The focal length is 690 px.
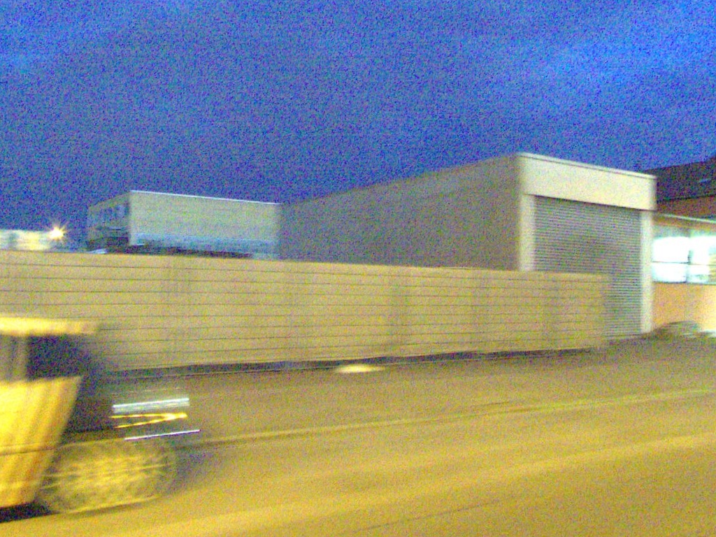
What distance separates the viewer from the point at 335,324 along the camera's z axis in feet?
45.3

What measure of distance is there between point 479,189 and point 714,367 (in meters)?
8.91

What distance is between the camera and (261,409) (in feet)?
29.9

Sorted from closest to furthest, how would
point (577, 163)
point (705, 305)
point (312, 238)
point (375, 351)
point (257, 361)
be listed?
point (257, 361), point (375, 351), point (577, 163), point (705, 305), point (312, 238)

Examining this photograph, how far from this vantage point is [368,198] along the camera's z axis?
1096 inches

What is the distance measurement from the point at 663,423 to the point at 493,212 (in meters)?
13.9

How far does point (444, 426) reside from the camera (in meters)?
8.96

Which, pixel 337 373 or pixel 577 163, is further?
pixel 577 163

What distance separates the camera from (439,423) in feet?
29.7

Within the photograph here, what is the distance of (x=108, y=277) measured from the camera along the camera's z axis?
11060 millimetres

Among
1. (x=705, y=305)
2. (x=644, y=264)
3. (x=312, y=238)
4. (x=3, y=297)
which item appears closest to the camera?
(x=3, y=297)

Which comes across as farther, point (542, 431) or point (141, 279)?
point (141, 279)

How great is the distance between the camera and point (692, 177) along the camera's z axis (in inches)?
1945

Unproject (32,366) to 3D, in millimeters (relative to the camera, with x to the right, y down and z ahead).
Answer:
(-2264, 651, 4578)

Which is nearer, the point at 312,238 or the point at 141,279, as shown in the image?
the point at 141,279

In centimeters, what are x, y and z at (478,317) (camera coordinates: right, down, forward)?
(276, 111, 1633)

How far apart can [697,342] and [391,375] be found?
14730mm

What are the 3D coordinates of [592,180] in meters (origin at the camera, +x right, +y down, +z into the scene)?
(7.73, -2.78, 23.88)

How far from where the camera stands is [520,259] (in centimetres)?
2162

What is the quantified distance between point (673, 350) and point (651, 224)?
6826mm

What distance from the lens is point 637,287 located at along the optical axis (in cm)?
2536

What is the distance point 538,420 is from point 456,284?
22.1 feet

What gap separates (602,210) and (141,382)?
21.9 m
